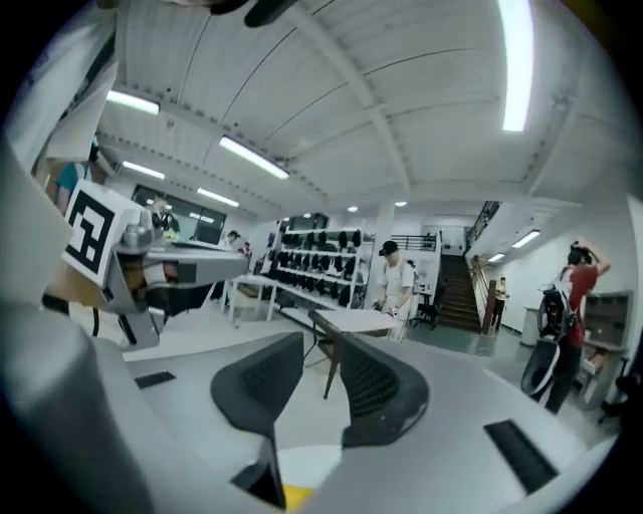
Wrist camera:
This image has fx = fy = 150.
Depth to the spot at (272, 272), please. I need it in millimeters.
3406 mm
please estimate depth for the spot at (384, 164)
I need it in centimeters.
202.1 cm
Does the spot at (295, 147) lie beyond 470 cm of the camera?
no
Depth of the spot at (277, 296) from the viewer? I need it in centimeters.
350.2 cm
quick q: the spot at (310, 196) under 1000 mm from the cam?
no
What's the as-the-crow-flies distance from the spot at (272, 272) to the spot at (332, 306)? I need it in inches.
69.8 in
